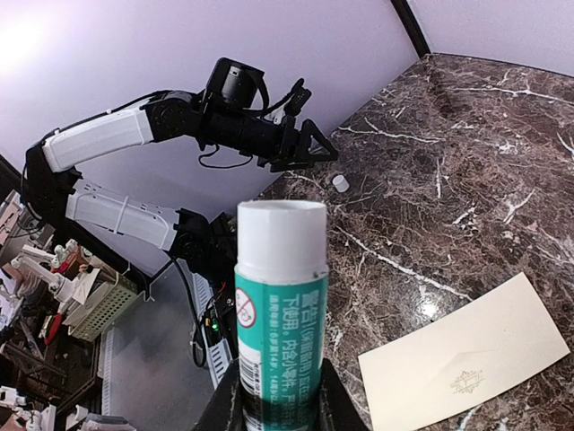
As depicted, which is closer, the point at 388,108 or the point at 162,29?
the point at 162,29

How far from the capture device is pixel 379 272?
397mm

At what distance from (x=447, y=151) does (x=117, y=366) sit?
841mm

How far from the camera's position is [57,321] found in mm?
2131

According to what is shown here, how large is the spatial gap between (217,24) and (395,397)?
2.347 ft

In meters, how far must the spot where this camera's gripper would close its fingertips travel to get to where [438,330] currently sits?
0.277

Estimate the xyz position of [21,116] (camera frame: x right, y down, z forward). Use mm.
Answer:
(-569, -221, 491)

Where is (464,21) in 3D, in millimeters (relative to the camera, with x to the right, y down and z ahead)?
(428, -448, 523)

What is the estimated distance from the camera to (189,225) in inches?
20.05

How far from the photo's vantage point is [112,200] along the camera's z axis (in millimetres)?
459

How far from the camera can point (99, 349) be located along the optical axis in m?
0.723

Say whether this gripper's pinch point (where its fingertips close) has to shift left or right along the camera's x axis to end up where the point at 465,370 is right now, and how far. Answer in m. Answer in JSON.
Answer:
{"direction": "right", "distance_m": 0.189}

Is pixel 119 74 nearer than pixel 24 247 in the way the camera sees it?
Yes

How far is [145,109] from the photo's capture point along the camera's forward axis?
37.2 centimetres

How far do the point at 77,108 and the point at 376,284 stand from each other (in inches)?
26.20

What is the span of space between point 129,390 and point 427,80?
0.962 metres

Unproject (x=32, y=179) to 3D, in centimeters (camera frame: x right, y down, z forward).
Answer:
(-37.7, -5.7, 36.5)

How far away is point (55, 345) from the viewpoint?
2576 millimetres

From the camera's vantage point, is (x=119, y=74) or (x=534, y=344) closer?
(x=534, y=344)

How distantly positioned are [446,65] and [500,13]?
0.200m

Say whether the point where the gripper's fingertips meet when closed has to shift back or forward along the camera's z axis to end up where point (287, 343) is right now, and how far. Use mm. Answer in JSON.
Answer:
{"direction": "back", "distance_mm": 27}

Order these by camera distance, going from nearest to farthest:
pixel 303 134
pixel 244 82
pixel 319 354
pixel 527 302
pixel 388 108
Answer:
1. pixel 319 354
2. pixel 527 302
3. pixel 244 82
4. pixel 303 134
5. pixel 388 108

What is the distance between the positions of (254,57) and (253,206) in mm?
656

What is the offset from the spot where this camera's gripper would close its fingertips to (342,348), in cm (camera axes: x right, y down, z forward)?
(7.9, 11.4, 26.3)

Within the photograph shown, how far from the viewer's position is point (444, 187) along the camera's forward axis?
1.358ft

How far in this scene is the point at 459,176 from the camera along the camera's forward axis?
0.406 meters

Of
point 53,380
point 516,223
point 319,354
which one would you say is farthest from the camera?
point 53,380
